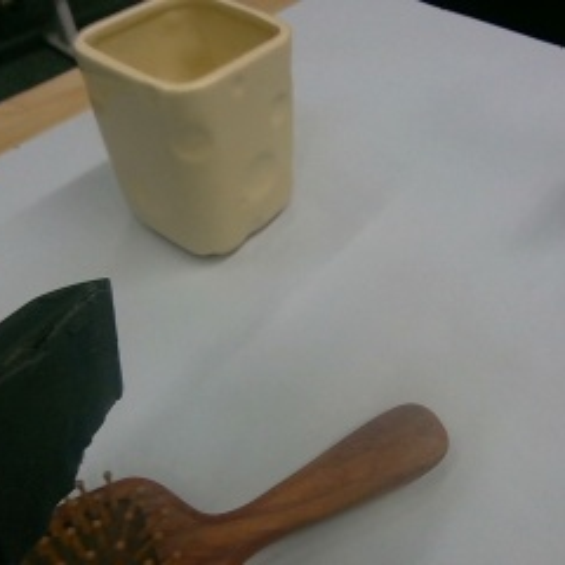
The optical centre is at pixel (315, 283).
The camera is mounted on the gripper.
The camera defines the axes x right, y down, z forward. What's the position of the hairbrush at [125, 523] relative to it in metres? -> (-0.071, 0.090, 0.190)
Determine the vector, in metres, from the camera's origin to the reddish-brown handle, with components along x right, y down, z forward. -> (0.032, 0.069, 0.211)
